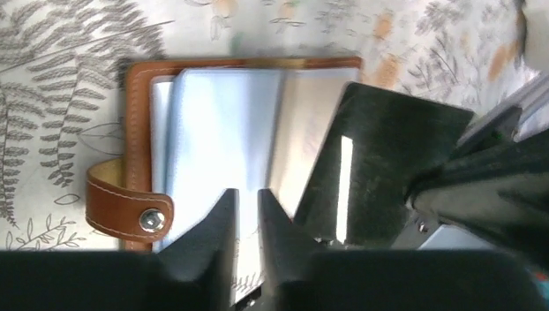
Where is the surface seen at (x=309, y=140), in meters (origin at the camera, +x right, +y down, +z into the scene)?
(0.020, -0.009, 0.227)

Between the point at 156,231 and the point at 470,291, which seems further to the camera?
the point at 156,231

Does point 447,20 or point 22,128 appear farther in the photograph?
point 447,20

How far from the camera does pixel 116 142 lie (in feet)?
0.506

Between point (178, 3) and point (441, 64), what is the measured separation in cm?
25.7

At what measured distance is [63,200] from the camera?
0.484 ft

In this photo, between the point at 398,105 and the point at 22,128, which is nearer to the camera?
the point at 22,128

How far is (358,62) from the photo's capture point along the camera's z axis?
9.46 inches

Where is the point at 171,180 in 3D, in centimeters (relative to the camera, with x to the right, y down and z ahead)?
(-4.6, 1.1, 16.8)

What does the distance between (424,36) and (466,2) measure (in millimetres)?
64

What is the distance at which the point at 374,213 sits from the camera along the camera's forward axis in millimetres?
177

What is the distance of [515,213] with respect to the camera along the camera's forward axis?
16.8cm

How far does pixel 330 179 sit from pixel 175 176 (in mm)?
69

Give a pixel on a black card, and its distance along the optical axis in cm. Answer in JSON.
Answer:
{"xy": [377, 163], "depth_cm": 16.5}

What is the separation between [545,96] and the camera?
618 millimetres

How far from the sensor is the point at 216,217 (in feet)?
0.353

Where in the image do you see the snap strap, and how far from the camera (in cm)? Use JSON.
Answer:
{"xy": [135, 215], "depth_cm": 14.3}

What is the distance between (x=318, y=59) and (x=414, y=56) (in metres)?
0.116

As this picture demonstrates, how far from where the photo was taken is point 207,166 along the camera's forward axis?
0.592ft
